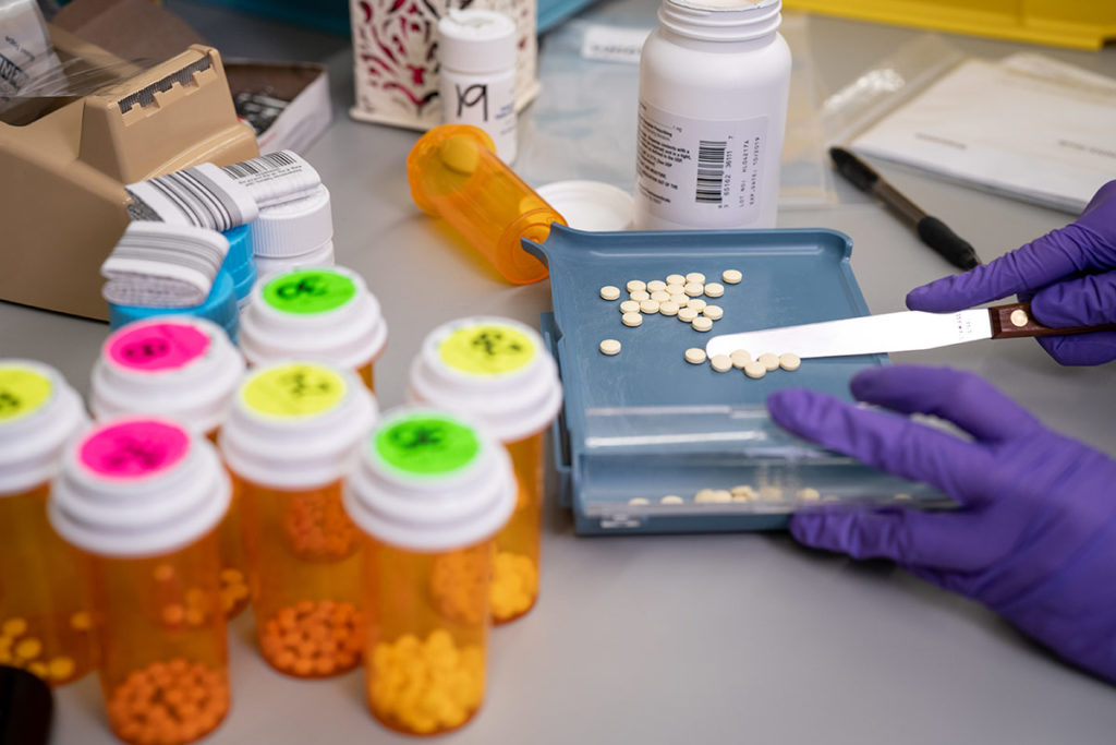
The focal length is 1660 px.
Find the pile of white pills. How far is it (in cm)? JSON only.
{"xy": [670, 300], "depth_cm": 62.8}
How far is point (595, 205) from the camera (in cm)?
73.0
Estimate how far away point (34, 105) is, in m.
0.62
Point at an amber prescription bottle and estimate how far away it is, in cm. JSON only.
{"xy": [427, 564], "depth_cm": 47.8}
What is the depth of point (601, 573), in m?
0.55
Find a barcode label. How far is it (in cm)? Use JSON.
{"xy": [193, 199], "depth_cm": 56.9}
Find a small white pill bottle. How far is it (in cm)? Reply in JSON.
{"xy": [478, 74], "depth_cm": 72.4}
